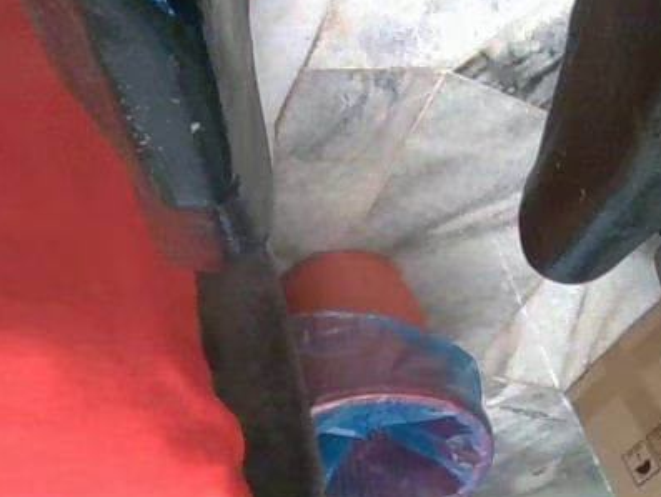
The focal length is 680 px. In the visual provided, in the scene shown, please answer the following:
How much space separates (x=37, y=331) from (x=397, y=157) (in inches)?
22.22

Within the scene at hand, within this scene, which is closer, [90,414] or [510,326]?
[90,414]

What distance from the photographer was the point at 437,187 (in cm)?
81.2

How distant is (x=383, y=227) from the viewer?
0.846 metres

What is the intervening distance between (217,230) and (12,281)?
0.234m

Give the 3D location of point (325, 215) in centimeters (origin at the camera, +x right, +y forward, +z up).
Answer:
(-0.6, 83.6, 4.0)

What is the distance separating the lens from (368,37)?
711mm

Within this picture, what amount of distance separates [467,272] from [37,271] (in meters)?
0.662

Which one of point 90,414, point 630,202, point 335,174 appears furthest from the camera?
point 335,174

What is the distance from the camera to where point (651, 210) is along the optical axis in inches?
3.08

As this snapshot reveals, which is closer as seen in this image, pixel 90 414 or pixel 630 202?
pixel 630 202

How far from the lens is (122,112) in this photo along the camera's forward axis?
0.067 m

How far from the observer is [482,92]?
2.438ft

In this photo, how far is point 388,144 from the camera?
78.1 centimetres

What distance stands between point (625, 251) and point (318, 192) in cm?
73.2

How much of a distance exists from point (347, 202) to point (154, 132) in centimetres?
76.0

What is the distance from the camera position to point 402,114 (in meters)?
0.762

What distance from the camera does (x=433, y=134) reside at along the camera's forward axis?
773mm

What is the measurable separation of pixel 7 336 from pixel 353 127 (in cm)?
54.8

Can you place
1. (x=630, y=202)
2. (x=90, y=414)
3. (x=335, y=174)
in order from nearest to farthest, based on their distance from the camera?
(x=630, y=202) < (x=90, y=414) < (x=335, y=174)

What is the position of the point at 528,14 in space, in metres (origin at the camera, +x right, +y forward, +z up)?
(0.201, 0.682, 0.237)

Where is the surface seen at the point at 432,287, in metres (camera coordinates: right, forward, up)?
(0.135, 0.897, -0.052)
